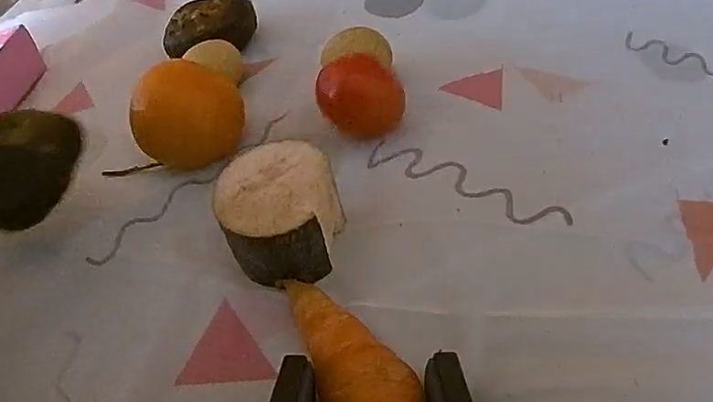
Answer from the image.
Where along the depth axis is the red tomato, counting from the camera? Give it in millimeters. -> 171 mm.
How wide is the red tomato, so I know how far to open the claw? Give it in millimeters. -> 29 mm.
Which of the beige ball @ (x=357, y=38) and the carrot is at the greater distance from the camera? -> The beige ball.
